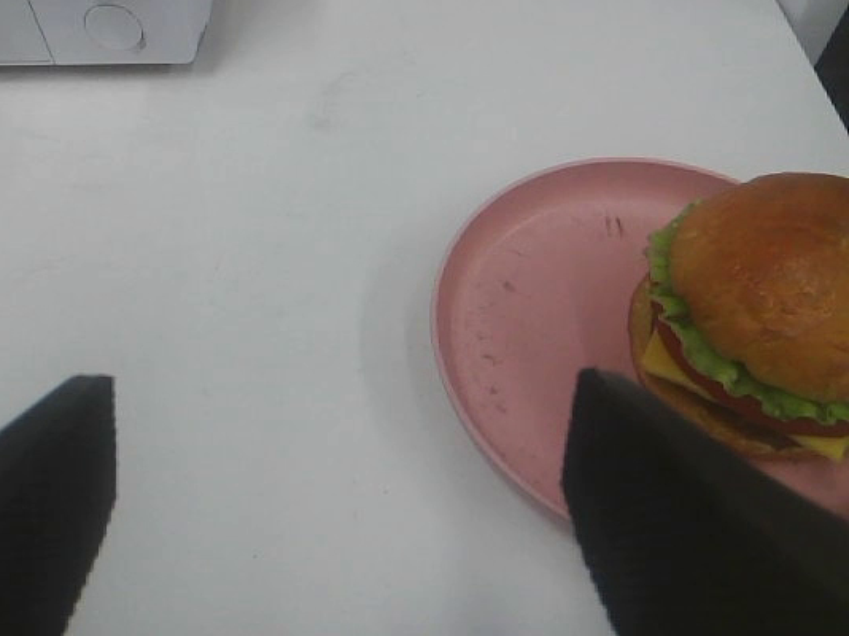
Prompt: The burger at pixel (763, 302) is on the left or the right of the end effector?
Response: Right

Prompt: Estimate the distance between the camera and the burger at pixel (763, 302).
Response: Approximately 29.5 cm

Prompt: sideways offset the pink plate at pixel (533, 302) vs gripper
Response: Right: 10.3 cm

Prompt: The pink plate at pixel (533, 302): still ahead of the fingertips after they advance 10 cm in the direction they face? Yes or no?
Response: Yes

